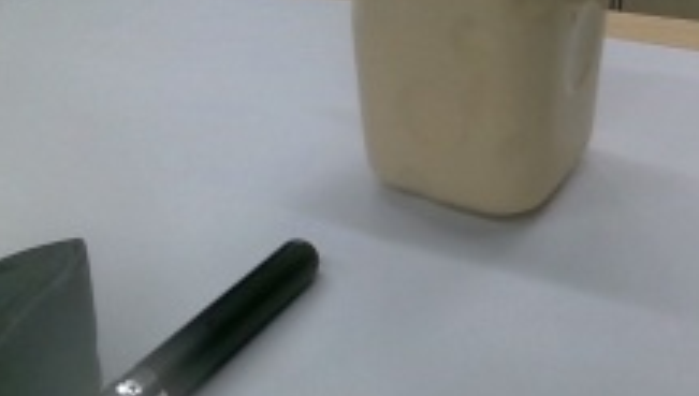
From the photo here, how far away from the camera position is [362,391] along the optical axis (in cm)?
21.4

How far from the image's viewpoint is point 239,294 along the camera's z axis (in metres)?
0.235

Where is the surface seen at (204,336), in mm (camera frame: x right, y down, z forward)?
(-46, 44, 221)

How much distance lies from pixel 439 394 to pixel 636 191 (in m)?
0.133

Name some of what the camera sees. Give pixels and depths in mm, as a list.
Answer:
- cup (484, 43): 232 mm

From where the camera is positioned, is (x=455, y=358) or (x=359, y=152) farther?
(x=359, y=152)

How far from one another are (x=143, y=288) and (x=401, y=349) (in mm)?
104

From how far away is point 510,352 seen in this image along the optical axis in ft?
0.720

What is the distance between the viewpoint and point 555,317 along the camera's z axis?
231 millimetres

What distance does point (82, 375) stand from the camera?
0.277ft

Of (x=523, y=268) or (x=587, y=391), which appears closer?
(x=587, y=391)

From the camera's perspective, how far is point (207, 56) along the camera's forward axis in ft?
1.476

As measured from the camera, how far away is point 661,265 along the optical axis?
246mm

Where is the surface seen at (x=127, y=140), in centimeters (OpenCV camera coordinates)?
(-11.5, -3.0, 36.7)

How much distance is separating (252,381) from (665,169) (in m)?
0.194

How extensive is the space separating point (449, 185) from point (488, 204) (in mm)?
17

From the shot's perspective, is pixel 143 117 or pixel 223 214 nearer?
pixel 223 214

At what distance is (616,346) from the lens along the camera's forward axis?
0.217 metres
